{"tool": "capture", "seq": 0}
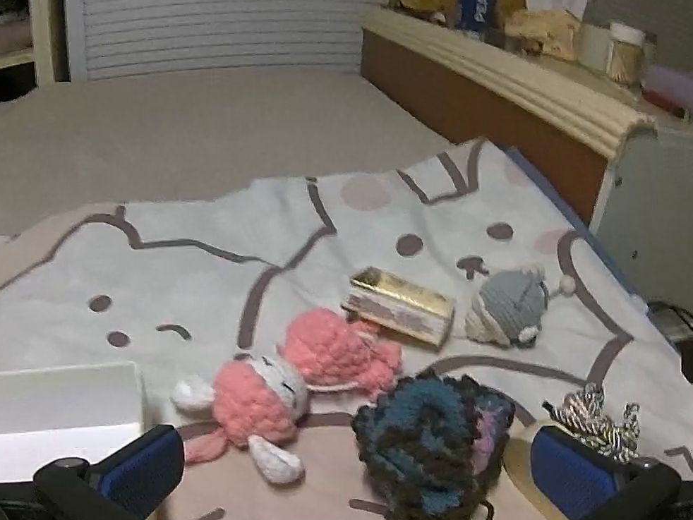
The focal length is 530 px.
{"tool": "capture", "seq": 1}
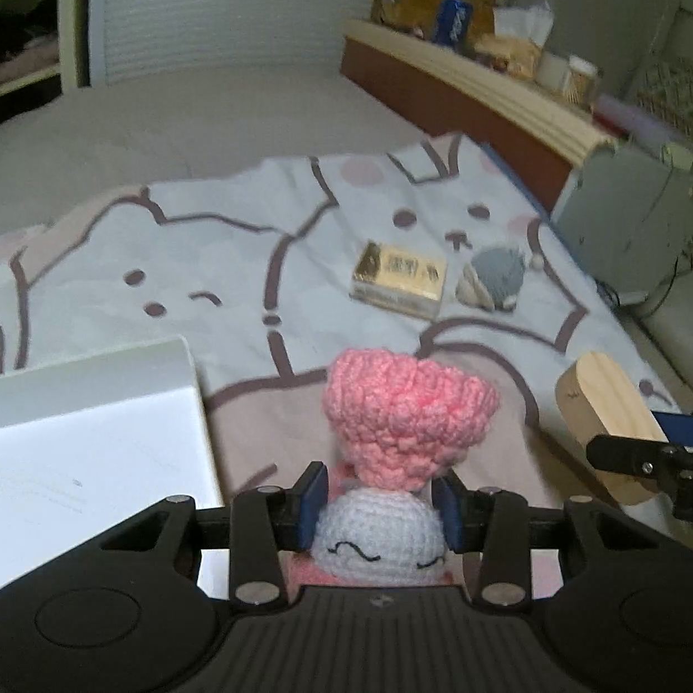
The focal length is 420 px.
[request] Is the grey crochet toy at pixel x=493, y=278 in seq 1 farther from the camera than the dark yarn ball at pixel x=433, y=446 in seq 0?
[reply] Yep.
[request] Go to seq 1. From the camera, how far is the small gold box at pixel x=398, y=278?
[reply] 322 mm.
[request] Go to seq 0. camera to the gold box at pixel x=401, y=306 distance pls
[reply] 356 mm.
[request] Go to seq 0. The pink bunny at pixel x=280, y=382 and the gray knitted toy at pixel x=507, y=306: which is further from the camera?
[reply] The gray knitted toy.
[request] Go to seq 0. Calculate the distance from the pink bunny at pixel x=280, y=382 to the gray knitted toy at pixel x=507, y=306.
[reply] 165 mm.
